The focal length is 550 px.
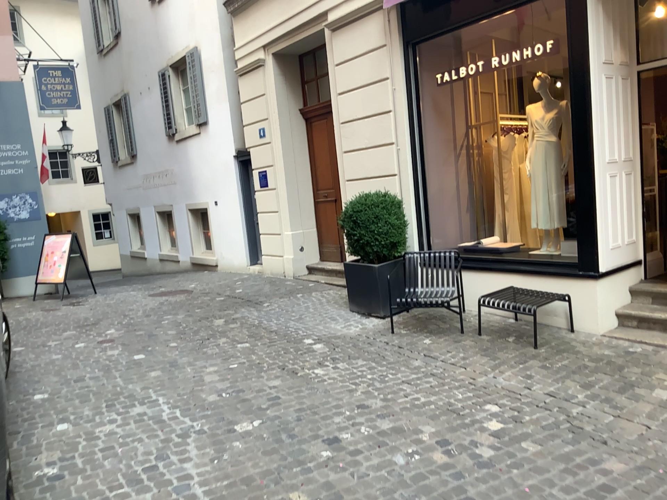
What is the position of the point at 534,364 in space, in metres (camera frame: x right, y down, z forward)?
(1.66, 0.92, 4.45)

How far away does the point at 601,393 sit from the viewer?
3848 millimetres

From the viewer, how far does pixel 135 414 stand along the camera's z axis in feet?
12.2

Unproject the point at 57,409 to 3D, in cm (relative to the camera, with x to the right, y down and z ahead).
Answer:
(-188, 110, 384)

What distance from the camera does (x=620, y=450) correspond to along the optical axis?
121 inches

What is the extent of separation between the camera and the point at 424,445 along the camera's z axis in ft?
10.4

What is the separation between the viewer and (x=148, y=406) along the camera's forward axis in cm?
385

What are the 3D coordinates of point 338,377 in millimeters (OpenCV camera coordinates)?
(86, 1003, 4352)

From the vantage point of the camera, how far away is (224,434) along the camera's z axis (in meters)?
3.38

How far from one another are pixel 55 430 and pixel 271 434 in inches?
54.3

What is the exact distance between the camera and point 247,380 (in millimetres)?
4352

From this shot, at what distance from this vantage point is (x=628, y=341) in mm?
4688

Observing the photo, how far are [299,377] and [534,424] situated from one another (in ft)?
5.84

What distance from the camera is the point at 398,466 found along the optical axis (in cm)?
295
